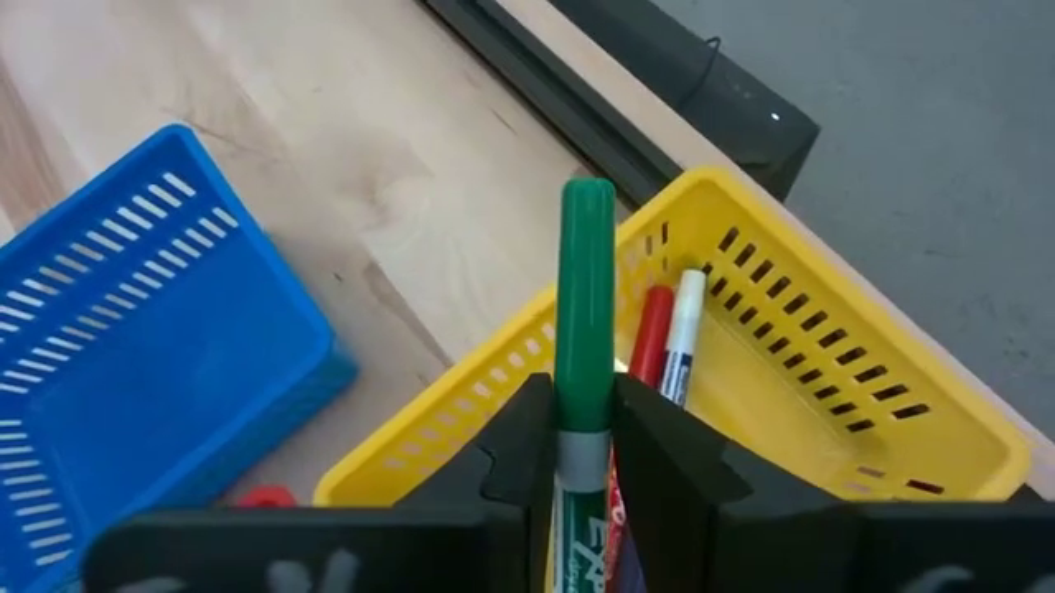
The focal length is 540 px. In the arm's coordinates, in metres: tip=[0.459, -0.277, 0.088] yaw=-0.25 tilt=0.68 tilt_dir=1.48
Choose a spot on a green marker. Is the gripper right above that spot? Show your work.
Green marker: pixel (587, 297)
Going straight down, the gripper lands at: (580, 389)
Gap right in the picture ≈ 0.002 m
Gap up in the picture ≈ 0.015 m
Picture right, in the arm's axes = (cos(yaw), sin(yaw)) = (cos(-0.25), sin(-0.25)) = (0.969, -0.247)
Picture up, in the arm's axes = (-sin(yaw), cos(yaw)) = (0.247, 0.969)
Move = gap right × picture right + gap up × picture up = 0.002 × (0.969, -0.247) + 0.015 × (0.247, 0.969) = (0.006, 0.014) m
Goal = tip + move = (0.459, -0.277) + (0.006, 0.014) = (0.465, -0.263) m
Length of the move = √(0.006² + 0.014²) = 0.015 m
Lined up (within 0.02 m)? 0.015 < 0.02, so yes
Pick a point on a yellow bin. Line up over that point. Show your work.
Yellow bin: pixel (792, 379)
Going straight down, the gripper lands at: (580, 389)
Gap right in the picture ≈ 0.071 m
Gap up in the picture ≈ 0.015 m
Picture right, in the arm's axes = (cos(yaw), sin(yaw)) = (cos(-0.25), sin(-0.25)) = (0.969, -0.247)
Picture up, in the arm's axes = (-sin(yaw), cos(yaw)) = (0.247, 0.969)
Move = gap right × picture right + gap up × picture up = 0.071 × (0.969, -0.247) + 0.015 × (0.247, 0.969) = (0.073, -0.003) m
Goal = tip + move = (0.459, -0.277) + (0.073, -0.003) = (0.532, -0.280) m
Length of the move = √(0.073² + (-0.003)²) = 0.073 m
Lined up already (within 0.02 m)? 0.073 ≥ 0.02, so no
